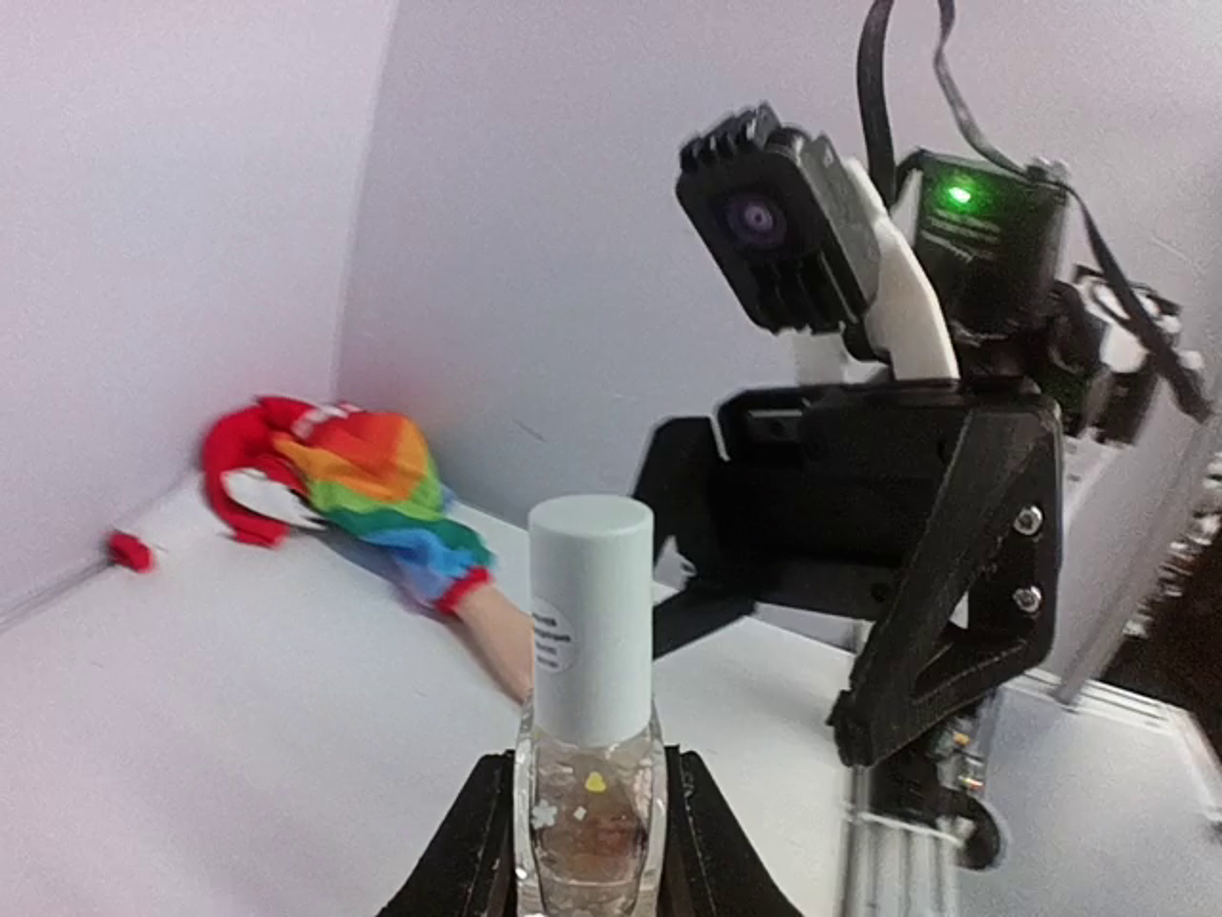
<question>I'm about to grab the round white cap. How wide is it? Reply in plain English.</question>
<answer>The round white cap has a width of 1.4 cm.</answer>
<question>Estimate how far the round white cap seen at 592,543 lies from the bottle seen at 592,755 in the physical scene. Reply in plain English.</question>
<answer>Measured in 3D, the distance from the bottle seen at 592,755 to the round white cap seen at 592,543 is 2.8 cm.</answer>
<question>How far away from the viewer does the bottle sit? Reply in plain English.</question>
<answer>In camera coordinates, the bottle has a depth of 7.6 cm.</answer>
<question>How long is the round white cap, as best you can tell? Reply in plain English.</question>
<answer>End to end, the round white cap spans about 3.2 cm.</answer>
